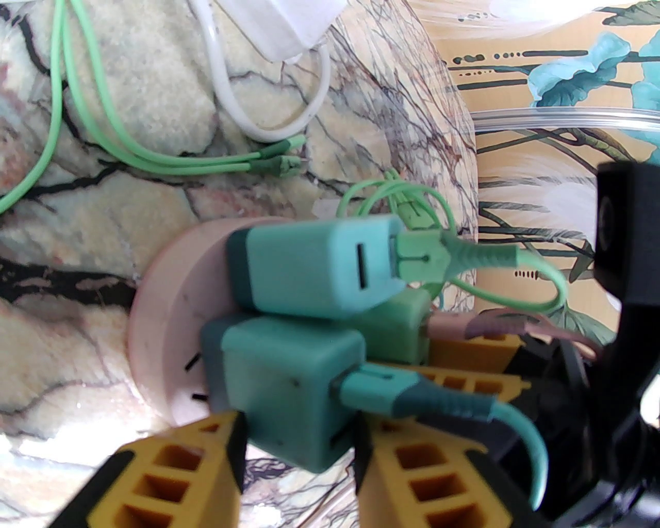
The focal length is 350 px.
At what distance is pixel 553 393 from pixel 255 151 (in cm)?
15.7

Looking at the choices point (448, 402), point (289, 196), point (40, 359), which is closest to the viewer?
point (448, 402)

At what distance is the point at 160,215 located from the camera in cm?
12.4

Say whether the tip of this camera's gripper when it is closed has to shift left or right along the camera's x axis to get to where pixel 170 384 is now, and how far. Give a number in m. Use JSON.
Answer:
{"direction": "left", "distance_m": 0.035}

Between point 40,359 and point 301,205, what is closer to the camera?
point 40,359

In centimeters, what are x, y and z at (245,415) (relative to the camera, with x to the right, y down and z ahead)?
(-1.6, 4.6, 8.9)

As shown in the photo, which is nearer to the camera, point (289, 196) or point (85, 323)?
point (85, 323)

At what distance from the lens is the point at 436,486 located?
58mm

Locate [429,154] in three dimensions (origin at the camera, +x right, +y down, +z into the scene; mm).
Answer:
(150, -115, 369)

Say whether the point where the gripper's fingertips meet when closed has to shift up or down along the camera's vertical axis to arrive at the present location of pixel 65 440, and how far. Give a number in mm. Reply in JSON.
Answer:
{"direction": "down", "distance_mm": 22}

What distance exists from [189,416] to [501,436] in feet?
0.316

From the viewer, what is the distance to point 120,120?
0.352 feet

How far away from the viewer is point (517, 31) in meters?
0.381

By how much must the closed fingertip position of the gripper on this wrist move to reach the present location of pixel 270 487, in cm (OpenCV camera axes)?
(-1.3, 9.5, 7.9)

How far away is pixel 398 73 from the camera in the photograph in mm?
309

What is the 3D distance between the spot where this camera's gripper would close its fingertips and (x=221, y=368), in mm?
22

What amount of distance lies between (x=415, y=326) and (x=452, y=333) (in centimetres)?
1.4

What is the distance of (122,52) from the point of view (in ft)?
0.336

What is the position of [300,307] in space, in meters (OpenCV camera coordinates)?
(0.000, 0.014, 0.090)

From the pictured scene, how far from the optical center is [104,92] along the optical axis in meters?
0.091

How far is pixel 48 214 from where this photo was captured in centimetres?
8.9

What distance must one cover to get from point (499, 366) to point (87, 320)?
0.151 metres

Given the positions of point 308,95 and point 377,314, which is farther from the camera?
point 308,95

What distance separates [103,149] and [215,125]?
5.4 centimetres

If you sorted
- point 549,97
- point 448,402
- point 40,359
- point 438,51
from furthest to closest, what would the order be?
point 549,97 → point 438,51 → point 40,359 → point 448,402

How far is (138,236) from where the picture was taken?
0.117m

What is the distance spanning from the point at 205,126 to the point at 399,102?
23.7cm
